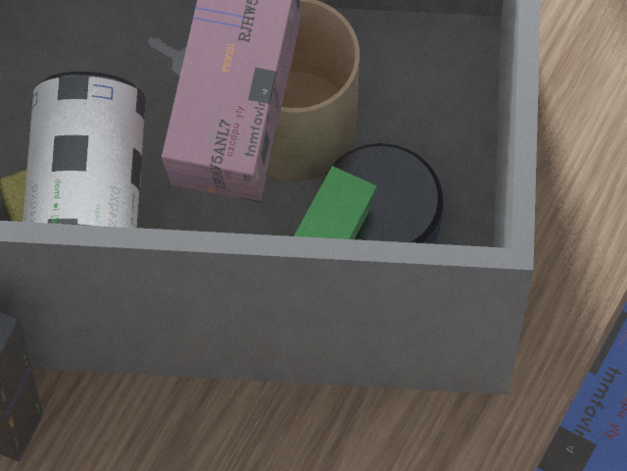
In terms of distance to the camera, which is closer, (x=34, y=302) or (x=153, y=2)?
(x=34, y=302)

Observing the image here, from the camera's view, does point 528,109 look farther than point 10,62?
No

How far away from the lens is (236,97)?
1.773 meters

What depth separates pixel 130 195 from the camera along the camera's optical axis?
1.804m

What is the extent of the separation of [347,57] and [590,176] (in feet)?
0.637

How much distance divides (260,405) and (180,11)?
30.4 centimetres

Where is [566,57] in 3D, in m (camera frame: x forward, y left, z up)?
(1.989, -0.181, 0.127)

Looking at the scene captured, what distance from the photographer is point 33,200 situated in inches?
70.66

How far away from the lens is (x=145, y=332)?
1.818 meters

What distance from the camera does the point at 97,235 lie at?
169.3cm

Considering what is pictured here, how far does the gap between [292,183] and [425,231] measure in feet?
0.359

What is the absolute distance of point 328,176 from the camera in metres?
1.875

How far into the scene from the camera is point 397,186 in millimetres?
1907

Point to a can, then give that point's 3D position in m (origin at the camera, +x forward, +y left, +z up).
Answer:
(84,150), at (1.791, 0.147, 0.054)

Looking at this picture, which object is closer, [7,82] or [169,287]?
[169,287]

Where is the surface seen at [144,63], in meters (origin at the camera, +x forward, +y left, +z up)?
(1.982, 0.120, 0.122)

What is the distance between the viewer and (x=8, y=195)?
1.903m

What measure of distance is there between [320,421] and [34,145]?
270 mm
